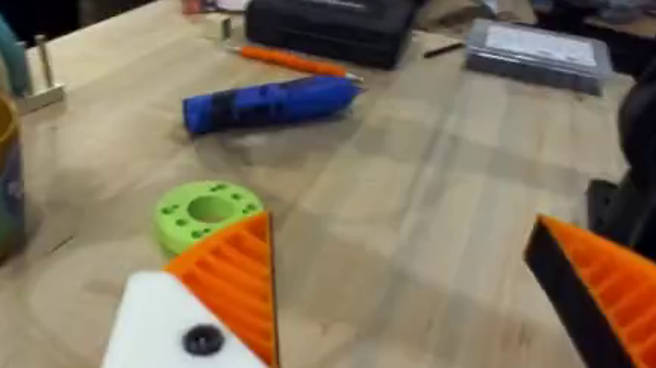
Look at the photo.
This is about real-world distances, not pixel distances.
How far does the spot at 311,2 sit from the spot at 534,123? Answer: 361 millimeters.
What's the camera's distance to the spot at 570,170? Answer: 614 millimeters.
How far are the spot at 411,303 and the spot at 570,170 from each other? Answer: 302 millimeters.
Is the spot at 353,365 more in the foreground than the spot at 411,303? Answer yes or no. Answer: Yes.
